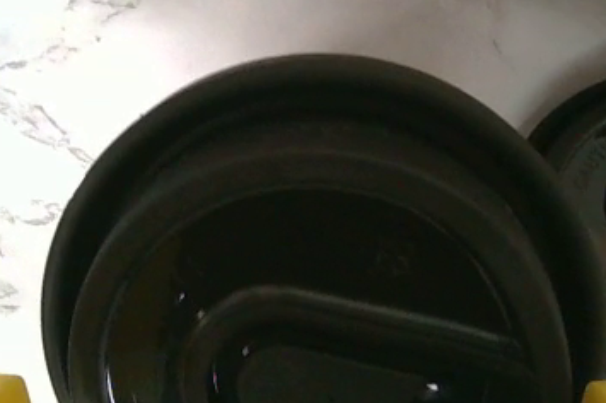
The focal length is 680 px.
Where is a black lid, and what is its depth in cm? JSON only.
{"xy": [320, 301], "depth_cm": 9.1}
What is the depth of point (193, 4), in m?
0.20
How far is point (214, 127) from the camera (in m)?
0.10
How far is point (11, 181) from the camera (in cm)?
22.1
